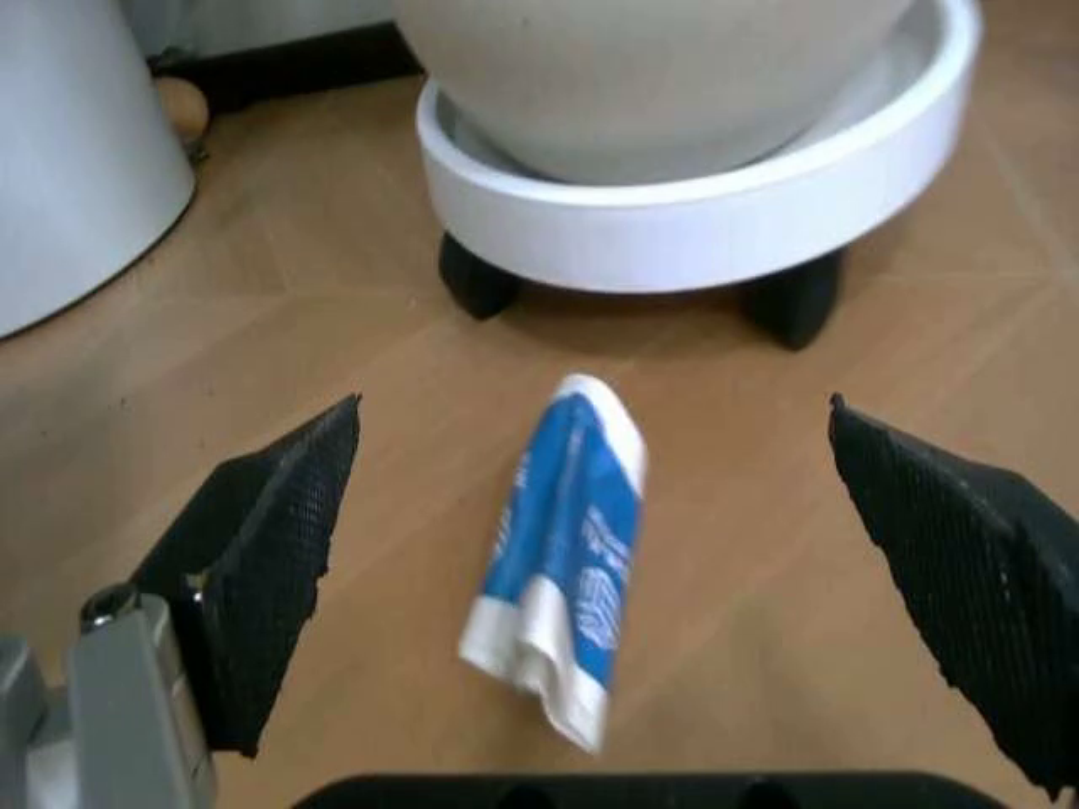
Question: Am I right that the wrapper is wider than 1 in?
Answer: yes

